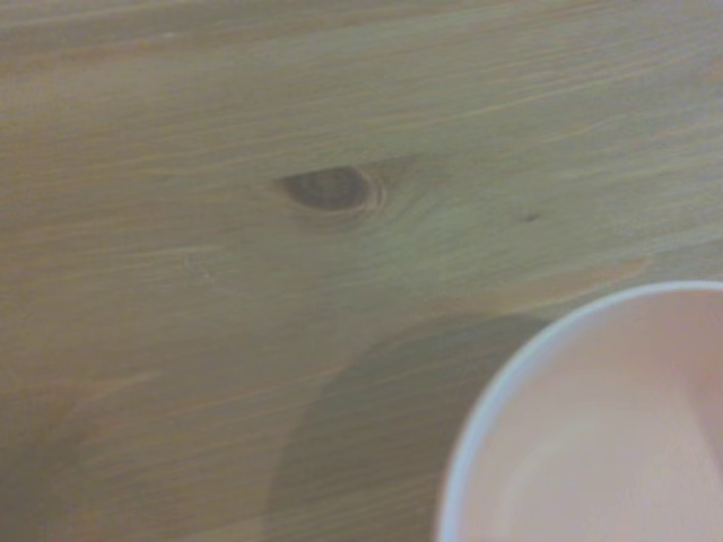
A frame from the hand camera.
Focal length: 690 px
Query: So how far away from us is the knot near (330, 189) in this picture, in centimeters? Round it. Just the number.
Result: 21
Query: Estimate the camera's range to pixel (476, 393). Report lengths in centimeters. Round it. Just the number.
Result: 20
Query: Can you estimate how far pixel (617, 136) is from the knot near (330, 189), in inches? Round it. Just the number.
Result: 4
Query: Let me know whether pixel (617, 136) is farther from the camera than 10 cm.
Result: yes
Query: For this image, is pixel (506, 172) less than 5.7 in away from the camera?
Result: no
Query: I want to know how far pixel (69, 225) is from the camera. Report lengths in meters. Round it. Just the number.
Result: 0.20
